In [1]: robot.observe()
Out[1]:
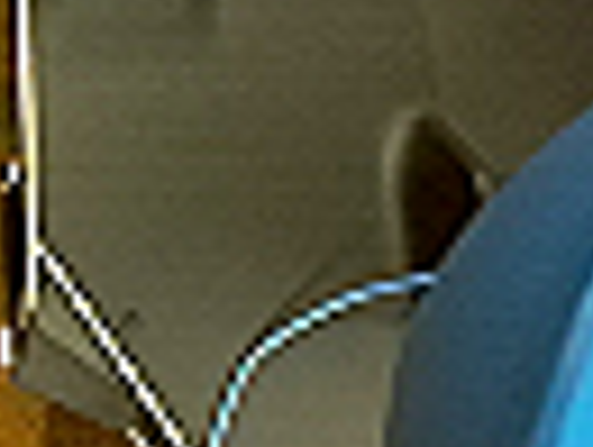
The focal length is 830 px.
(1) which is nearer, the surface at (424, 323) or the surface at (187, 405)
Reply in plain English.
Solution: The surface at (424, 323), I think.
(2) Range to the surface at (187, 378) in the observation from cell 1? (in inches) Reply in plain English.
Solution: Its depth is about 15.3 inches.
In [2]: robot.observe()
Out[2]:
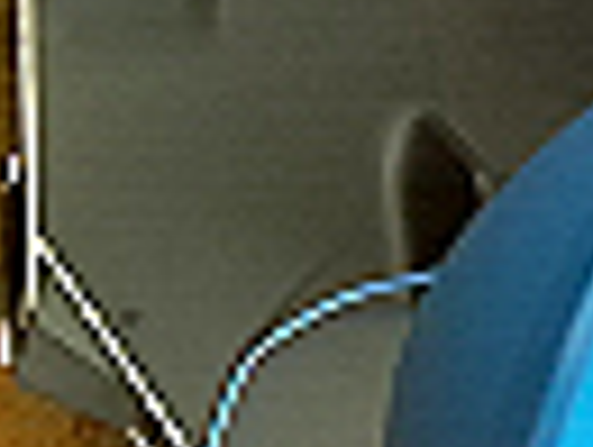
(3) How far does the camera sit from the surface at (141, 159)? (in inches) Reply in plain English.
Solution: Estimated at 16.0 inches.
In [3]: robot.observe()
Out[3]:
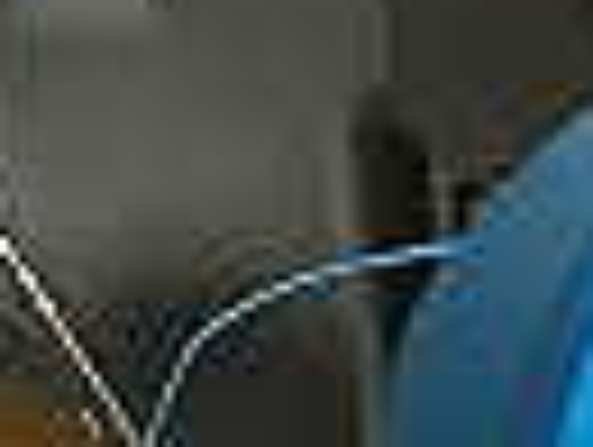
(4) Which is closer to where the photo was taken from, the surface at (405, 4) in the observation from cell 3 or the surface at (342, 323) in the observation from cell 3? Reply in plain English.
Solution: The closer one is the surface at (342, 323) in the observation from cell 3.
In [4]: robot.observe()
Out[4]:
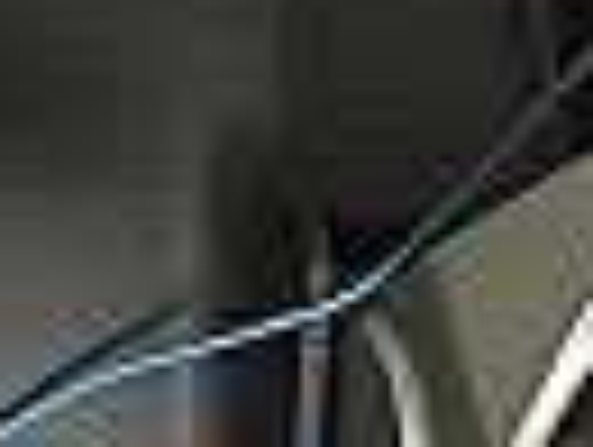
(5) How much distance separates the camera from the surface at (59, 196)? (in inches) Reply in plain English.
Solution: The camera is 12.6 inches from the surface at (59, 196).
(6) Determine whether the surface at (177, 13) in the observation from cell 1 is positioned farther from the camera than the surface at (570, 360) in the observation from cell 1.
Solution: Yes
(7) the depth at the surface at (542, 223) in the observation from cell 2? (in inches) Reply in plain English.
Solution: Roughly 5.4 inches.
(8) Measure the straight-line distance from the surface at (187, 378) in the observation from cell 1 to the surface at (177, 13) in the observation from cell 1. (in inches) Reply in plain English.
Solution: I'd say 7.3 inches.
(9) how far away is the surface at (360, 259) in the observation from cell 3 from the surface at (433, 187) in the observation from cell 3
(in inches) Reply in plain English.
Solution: ~2.1 inches
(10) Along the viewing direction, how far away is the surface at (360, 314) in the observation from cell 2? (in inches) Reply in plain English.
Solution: Approximately 16.5 inches.
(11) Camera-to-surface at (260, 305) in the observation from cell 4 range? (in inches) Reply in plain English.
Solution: I'd say 13.2 inches.
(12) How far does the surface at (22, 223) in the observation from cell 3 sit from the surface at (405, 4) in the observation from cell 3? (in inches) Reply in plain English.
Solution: Just about 10.9 inches.
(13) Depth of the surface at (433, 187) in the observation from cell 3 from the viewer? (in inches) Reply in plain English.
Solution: About 17.1 inches.
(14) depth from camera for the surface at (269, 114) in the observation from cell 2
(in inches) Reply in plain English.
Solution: The camera is 17.0 inches from the surface at (269, 114) in the observation from cell 2.
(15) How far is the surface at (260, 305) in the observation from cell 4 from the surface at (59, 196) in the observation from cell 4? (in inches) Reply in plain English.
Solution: That's roughly 3.6 inches.
